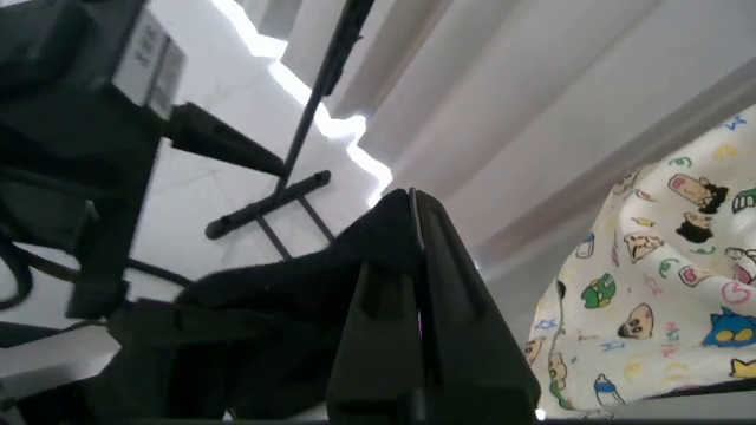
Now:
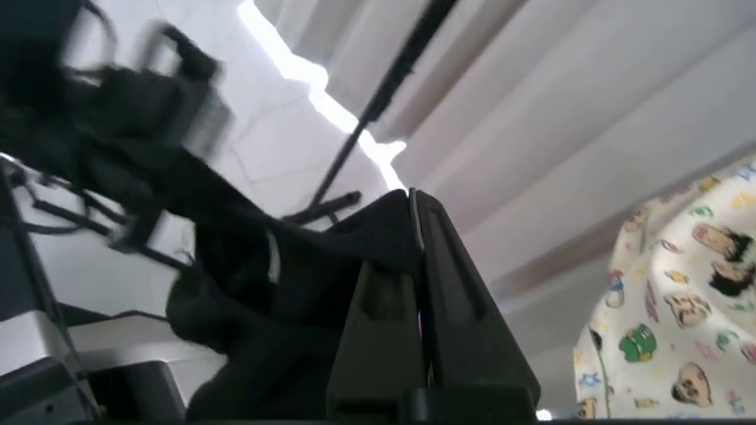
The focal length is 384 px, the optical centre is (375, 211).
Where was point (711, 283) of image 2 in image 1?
[678, 230]
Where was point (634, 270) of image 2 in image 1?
[607, 222]
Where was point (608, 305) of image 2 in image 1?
[578, 256]
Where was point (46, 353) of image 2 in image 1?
out of view
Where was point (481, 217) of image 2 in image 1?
[455, 179]
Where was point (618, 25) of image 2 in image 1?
out of view
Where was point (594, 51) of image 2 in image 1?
out of view
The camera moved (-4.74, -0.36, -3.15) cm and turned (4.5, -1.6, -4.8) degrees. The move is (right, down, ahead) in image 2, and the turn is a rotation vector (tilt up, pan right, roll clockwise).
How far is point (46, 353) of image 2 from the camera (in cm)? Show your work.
In image 1: out of view, so can't triangulate
Depth by eye ~ 39.8 cm
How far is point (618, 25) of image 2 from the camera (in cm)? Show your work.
In image 1: out of view, so can't triangulate
Depth by eye ~ 73.5 cm
